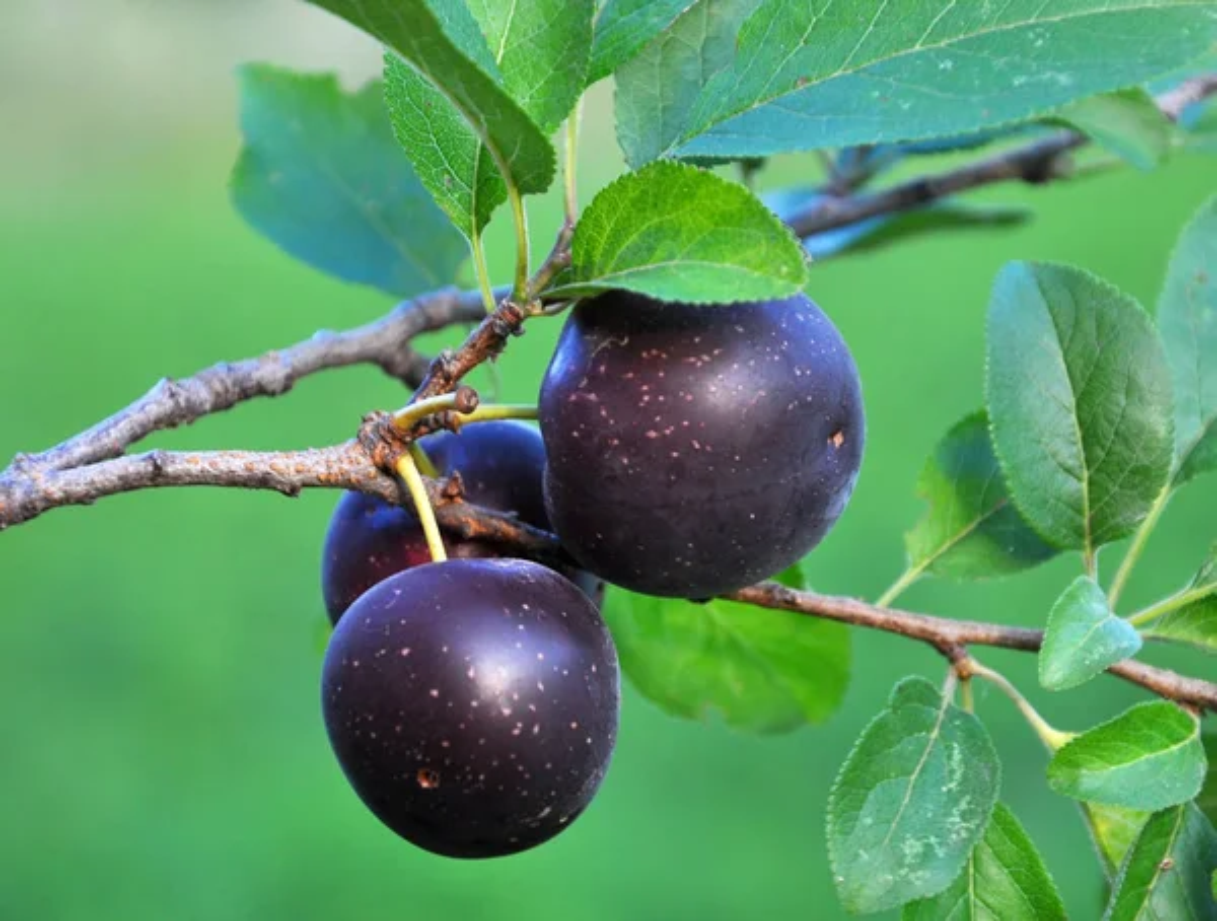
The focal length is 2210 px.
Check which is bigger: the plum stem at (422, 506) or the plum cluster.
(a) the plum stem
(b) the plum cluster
b
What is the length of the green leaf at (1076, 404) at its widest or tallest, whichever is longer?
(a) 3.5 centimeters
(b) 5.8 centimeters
a
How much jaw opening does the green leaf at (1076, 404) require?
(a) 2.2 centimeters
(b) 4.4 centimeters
a
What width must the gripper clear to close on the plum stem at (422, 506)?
0.2 centimeters
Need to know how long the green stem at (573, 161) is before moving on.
1.5 centimeters
